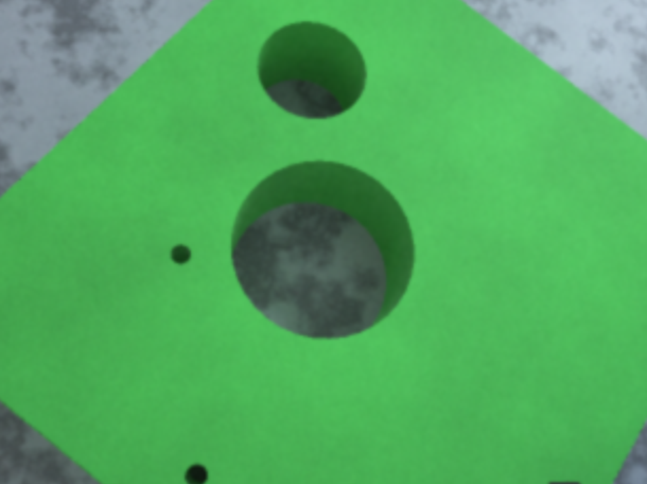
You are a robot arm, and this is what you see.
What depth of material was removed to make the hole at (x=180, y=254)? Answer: 0.8 cm
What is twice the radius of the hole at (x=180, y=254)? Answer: 0.6 cm
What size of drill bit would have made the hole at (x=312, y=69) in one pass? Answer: 3.5 cm
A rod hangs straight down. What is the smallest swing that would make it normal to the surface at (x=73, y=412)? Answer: 0 deg
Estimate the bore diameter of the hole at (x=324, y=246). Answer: 5.5 cm
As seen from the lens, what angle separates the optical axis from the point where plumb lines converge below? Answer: 19 deg
